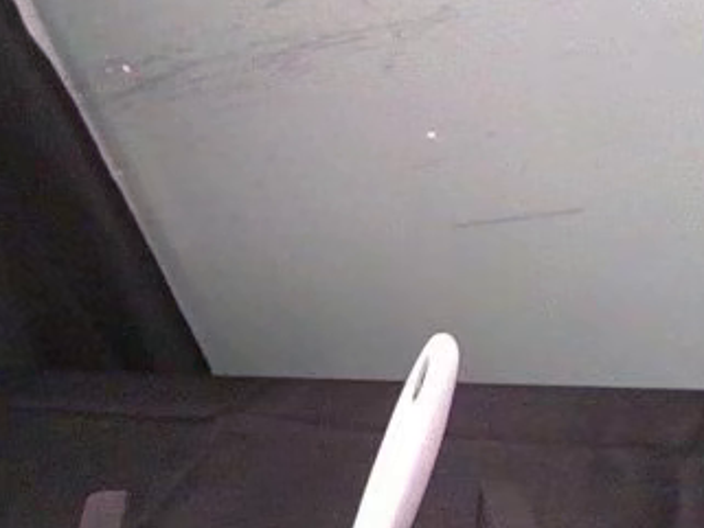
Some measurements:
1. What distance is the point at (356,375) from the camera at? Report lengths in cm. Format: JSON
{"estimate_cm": 96.2}
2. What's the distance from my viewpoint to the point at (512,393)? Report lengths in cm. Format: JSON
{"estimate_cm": 45.2}
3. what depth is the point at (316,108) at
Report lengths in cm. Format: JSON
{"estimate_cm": 79.9}
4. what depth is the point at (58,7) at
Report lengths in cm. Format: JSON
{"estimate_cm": 88.8}
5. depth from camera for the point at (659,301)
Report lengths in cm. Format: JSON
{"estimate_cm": 74.6}
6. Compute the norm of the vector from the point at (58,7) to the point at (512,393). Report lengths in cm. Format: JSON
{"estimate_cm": 68.1}
